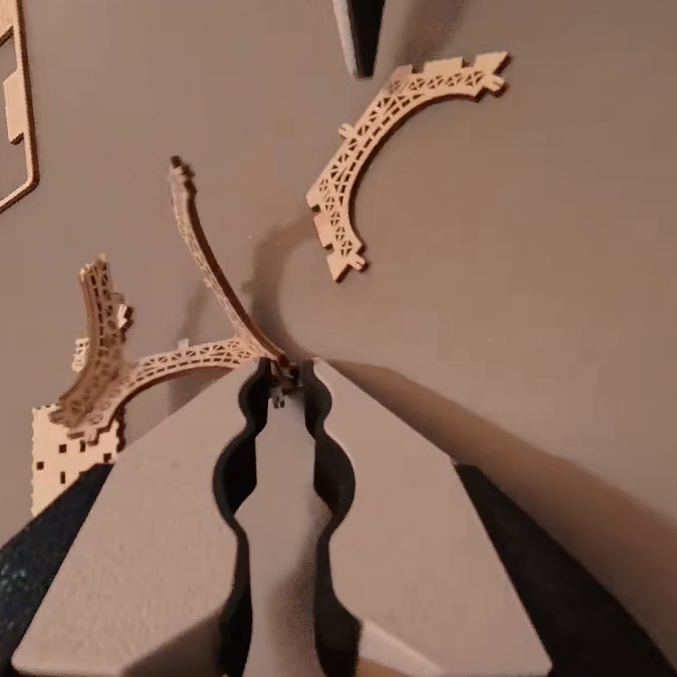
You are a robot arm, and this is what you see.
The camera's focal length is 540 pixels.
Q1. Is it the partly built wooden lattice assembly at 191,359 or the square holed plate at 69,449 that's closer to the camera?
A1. the partly built wooden lattice assembly

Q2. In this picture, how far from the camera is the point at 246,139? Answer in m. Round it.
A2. roughly 0.19 m

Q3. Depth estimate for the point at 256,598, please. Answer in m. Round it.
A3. roughly 0.14 m

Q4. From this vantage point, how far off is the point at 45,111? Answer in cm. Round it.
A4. roughly 24 cm

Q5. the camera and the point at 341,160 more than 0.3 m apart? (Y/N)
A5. N

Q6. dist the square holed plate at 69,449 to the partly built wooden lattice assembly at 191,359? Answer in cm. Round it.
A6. roughly 7 cm

